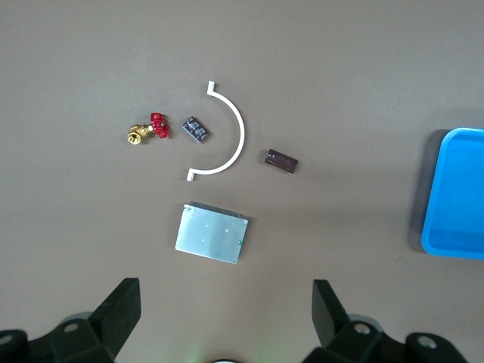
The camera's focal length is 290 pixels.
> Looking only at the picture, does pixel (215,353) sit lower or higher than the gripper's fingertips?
lower
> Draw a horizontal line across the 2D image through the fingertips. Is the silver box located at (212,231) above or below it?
above
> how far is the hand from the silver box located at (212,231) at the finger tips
43.0 cm
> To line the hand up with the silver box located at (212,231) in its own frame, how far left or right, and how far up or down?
left by 5.4 cm, down by 6.8 cm
